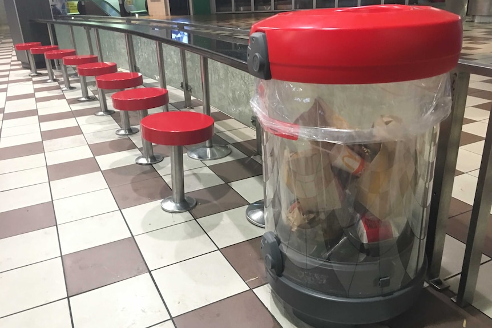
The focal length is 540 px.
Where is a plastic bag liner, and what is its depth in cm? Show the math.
Location: (351, 109)
Endpoints: (255, 111), (449, 106)
Size in the image = sqrt((449 - 255)**2 + (111 - 106)**2) = 194 px
Actual size ~ 53.8 cm
Depth = focal length * actual size / size in the image = 540 * 53.8 / 194 = 149.8 cm
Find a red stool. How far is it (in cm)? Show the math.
Location: (177, 138)
Endpoints: (177, 111), (178, 211)
Size in the image = sqrt((178 - 177)**2 + (211 - 111)**2) = 100 px
Actual size ~ 43.5 cm
Depth = focal length * actual size / size in the image = 540 * 43.5 / 100 = 234.9 cm
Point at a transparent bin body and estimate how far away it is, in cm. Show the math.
Location: (350, 180)
Endpoints: (347, 296), (354, 86)
Size in the image = sqrt((354 - 347)**2 + (296 - 86)**2) = 210 px
Actual size ~ 61.9 cm
Depth = focal length * actual size / size in the image = 540 * 61.9 / 210 = 159.2 cm
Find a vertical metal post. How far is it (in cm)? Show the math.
Location: (444, 178)
Endpoints: (431, 282), (460, 72)
Size in the image = sqrt((460 - 431)**2 + (282 - 72)**2) = 212 px
Actual size ~ 70.1 cm
Depth = focal length * actual size / size in the image = 540 * 70.1 / 212 = 178.6 cm
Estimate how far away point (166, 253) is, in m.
2.197
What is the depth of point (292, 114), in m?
1.569
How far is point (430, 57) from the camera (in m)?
1.377
